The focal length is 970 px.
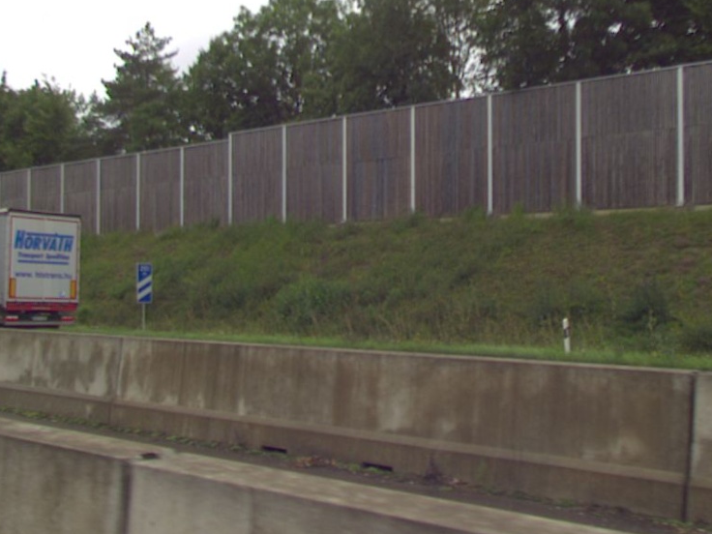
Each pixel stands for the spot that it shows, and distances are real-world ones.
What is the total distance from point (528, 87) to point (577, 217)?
625 cm

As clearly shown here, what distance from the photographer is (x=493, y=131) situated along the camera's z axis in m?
39.1

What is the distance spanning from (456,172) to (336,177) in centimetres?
684

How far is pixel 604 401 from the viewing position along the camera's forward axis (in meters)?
6.31

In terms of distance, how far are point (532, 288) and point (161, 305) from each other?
17.4 metres

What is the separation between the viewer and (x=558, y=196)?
37.2 metres

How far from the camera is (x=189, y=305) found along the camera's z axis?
4102 cm

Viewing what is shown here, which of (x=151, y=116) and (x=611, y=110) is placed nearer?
(x=611, y=110)

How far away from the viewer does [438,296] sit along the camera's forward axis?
32.6 meters

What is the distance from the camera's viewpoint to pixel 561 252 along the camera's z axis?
33.6 m

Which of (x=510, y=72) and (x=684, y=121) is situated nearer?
(x=684, y=121)

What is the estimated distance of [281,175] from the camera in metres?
47.4

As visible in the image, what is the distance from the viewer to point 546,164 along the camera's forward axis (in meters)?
37.7

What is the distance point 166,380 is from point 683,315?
21255 mm

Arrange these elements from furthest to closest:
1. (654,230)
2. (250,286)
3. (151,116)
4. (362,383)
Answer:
1. (151,116)
2. (250,286)
3. (654,230)
4. (362,383)

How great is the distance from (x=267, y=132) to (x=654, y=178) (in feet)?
87.1

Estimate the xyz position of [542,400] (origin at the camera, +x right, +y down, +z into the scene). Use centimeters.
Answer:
(126, 89, 657)

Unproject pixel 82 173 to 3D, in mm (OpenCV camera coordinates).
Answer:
(-16807, -5559, 59061)

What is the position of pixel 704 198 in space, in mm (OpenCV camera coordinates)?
(12055, -2290, 33514)

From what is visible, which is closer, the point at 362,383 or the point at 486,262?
the point at 362,383

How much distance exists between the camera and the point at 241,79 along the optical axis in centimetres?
5352

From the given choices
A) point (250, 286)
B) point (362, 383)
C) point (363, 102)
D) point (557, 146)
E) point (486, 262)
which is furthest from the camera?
point (363, 102)

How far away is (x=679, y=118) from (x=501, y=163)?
24.5ft
